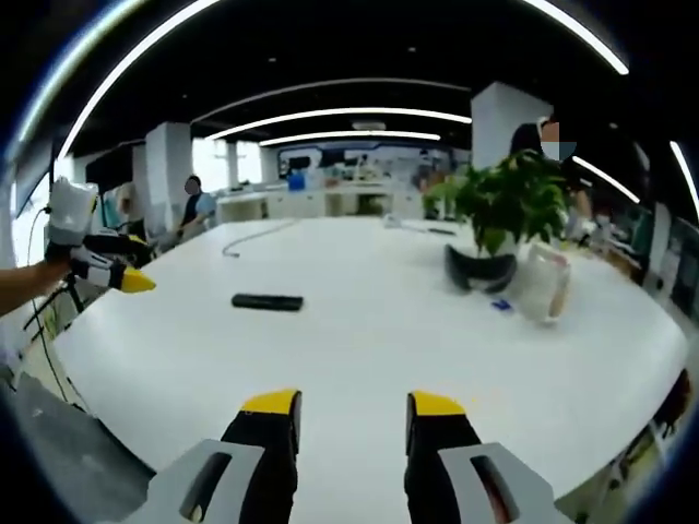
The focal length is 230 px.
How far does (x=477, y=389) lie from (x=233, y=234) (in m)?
1.088

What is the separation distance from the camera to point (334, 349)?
0.326 meters

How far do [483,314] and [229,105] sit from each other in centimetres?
465.6

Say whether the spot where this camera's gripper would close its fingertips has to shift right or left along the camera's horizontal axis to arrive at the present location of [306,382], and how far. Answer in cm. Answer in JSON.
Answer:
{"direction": "left", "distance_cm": 7.0}

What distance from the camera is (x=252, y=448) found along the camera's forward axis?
2.25 inches

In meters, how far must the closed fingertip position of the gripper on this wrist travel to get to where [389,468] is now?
0.134

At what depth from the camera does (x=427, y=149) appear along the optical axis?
13.357 feet

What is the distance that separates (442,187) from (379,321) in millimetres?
416

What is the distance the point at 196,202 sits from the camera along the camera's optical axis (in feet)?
6.635

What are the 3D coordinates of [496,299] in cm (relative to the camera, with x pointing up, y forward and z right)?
(-4.1, 42.8, 31.1)

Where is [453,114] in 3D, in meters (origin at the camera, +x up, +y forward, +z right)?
(3.327, 3.384, 2.023)

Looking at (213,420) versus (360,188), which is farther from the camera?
(360,188)

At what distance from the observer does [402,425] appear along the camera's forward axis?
212mm

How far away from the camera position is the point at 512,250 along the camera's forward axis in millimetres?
432

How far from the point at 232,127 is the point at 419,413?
562.5 centimetres

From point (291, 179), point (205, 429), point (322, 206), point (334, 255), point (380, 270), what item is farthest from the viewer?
point (291, 179)

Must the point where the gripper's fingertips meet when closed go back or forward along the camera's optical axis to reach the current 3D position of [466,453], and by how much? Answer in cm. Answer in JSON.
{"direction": "back", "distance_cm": 7.3}

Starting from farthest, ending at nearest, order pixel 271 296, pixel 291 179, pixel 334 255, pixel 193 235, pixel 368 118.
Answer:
pixel 368 118
pixel 291 179
pixel 193 235
pixel 334 255
pixel 271 296

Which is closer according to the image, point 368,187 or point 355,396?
point 355,396

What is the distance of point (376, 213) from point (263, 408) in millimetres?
3443

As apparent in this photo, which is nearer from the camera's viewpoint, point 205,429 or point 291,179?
point 205,429

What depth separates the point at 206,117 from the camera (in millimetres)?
3022

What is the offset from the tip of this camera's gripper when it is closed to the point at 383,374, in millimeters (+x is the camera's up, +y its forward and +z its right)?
(-67, 153, 30)

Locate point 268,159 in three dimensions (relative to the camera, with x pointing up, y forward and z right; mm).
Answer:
(2951, 4815, -2048)

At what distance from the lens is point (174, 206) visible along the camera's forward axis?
2.797 m

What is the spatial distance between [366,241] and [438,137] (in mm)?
4741

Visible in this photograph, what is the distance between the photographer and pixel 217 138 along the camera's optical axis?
12.388 ft
